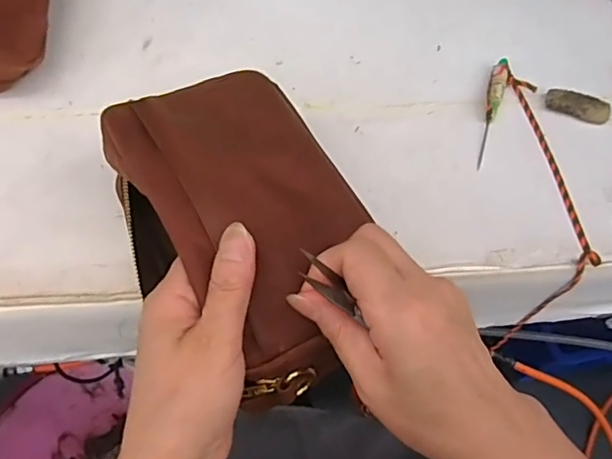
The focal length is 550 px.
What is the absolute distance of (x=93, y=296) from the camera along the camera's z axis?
34.5 cm

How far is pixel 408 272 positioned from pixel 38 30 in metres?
0.348

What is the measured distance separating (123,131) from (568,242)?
12.15 inches

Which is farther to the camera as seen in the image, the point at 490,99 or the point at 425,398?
the point at 490,99

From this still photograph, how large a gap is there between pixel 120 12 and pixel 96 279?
0.256m

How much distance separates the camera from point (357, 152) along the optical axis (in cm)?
42.2

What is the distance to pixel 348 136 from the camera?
1.409ft

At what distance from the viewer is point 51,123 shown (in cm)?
41.9

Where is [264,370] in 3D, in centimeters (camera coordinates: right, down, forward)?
(-2.1, 7.3, 28.4)

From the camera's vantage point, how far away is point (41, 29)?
0.424 metres

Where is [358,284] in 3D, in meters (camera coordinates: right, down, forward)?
(0.024, 0.025, 0.249)

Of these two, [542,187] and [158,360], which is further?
[542,187]

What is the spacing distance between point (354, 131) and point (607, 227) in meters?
0.202

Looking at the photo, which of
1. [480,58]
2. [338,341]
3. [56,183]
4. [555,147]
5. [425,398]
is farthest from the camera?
[480,58]

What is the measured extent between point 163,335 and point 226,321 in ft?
0.100

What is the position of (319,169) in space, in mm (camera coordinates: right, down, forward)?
(8, -36, 325)

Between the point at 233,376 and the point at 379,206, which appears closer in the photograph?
the point at 233,376

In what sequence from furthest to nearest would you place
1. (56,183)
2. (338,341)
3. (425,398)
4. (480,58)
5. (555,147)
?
(480,58) > (555,147) > (56,183) > (338,341) > (425,398)

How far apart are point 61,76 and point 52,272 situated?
179 millimetres

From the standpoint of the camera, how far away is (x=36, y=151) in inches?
15.99

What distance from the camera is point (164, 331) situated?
26.1 cm

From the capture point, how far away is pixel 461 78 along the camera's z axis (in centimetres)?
46.4

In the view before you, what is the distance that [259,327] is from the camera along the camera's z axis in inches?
11.12
